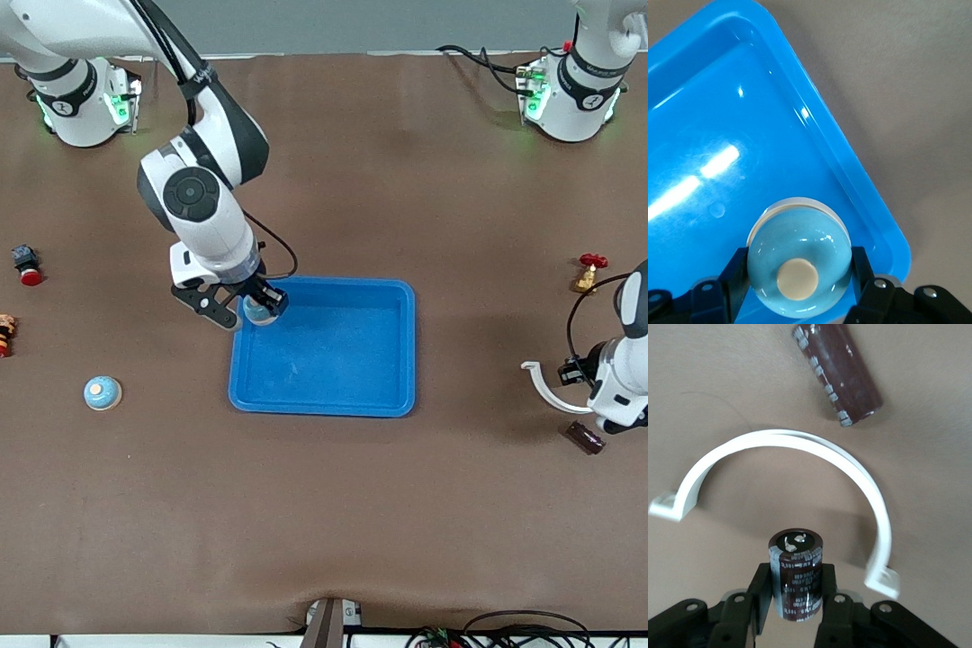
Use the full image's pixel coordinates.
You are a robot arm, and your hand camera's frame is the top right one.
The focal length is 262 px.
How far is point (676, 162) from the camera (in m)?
0.235
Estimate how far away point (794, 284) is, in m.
0.115
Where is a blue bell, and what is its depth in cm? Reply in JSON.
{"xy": [798, 269], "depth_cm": 11.6}
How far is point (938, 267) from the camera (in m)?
0.242
